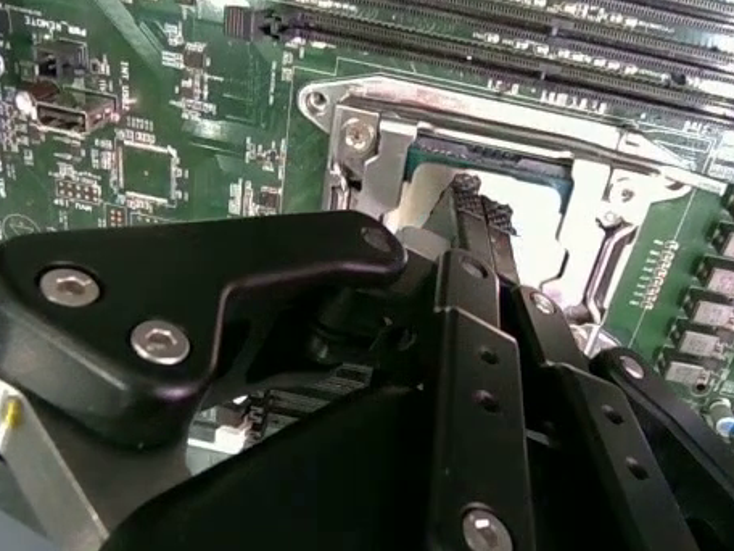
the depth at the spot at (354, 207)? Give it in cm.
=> That's 17.3 centimetres.
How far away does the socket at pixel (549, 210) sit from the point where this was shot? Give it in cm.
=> The depth is 16.0 centimetres.
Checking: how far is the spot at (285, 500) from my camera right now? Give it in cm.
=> Roughly 6.7 centimetres from the viewpoint.
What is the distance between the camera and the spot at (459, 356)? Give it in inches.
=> About 3.5 inches from the camera.
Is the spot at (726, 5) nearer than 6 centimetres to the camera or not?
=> no
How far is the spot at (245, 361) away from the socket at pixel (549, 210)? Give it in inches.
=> About 3.7 inches apart.
